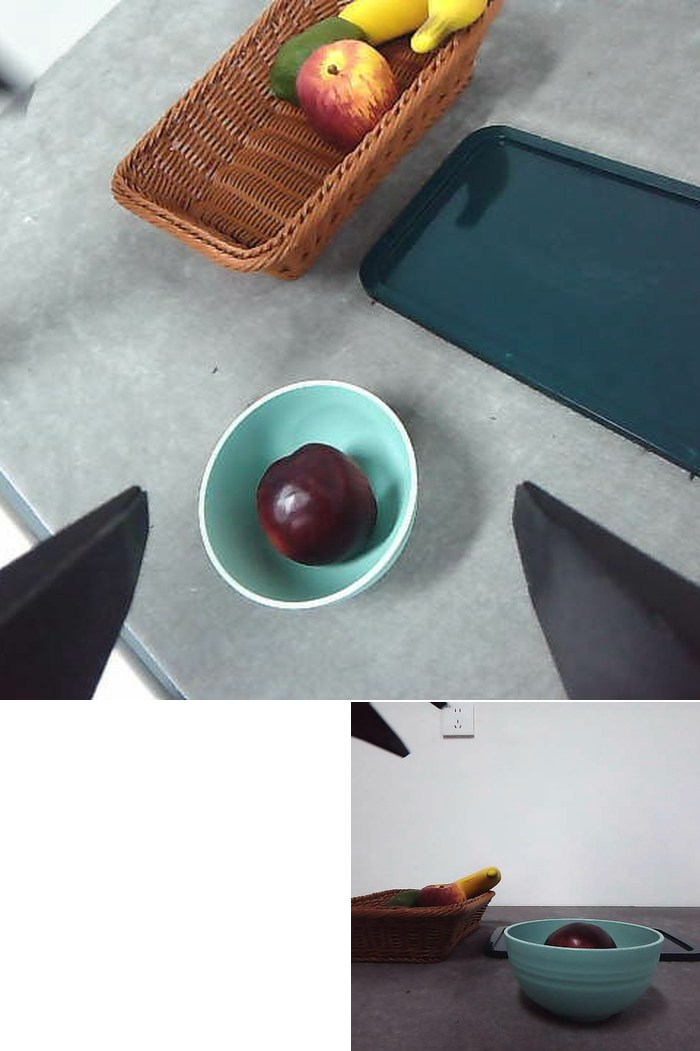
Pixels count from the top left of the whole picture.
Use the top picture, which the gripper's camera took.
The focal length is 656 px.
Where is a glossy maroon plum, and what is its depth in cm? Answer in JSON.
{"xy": [316, 503], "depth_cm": 31.2}
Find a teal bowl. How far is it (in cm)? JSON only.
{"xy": [367, 426], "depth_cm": 36.7}
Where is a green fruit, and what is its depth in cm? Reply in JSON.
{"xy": [308, 48], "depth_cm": 49.8}
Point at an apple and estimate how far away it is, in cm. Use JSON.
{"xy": [347, 88], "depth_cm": 45.8}
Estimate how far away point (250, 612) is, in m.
0.37
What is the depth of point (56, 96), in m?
0.73
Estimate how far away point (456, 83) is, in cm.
50.4
